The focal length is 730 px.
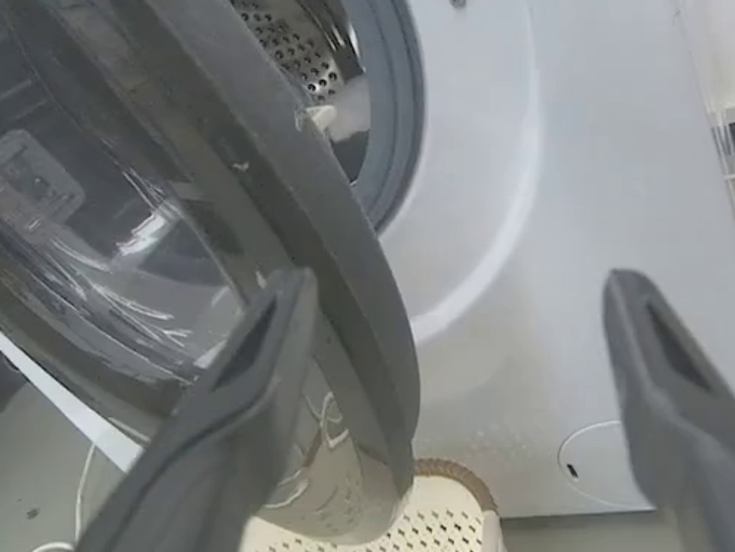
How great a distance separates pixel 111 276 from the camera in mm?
556

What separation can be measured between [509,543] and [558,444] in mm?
150

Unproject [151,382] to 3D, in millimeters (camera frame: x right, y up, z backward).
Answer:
(-155, -76, -542)

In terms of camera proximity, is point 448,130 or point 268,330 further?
point 448,130

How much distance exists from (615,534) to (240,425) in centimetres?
60.2

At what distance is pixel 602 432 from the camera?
1.708 feet

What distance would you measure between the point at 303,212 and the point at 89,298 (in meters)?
0.404

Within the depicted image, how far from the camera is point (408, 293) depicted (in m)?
0.507

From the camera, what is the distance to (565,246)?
42.1cm

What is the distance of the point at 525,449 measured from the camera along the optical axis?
1.830 ft

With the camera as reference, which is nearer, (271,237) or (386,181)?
(271,237)

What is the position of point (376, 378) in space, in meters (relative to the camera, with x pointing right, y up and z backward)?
(0.003, -0.033, -0.236)

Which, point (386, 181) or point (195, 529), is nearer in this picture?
point (195, 529)

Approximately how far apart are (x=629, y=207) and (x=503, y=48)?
11.2 centimetres

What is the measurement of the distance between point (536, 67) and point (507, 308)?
0.538 feet

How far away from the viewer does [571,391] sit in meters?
0.501

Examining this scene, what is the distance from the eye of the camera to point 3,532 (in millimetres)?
1084

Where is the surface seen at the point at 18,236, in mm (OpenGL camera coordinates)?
(-252, 29, -547)

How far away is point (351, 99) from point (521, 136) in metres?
0.109

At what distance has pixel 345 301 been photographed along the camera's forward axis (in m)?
0.215

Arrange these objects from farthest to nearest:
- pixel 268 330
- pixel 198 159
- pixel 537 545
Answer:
pixel 537 545 > pixel 198 159 > pixel 268 330

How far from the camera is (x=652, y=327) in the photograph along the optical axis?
9.6 cm

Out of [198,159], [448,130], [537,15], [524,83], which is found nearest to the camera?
[198,159]
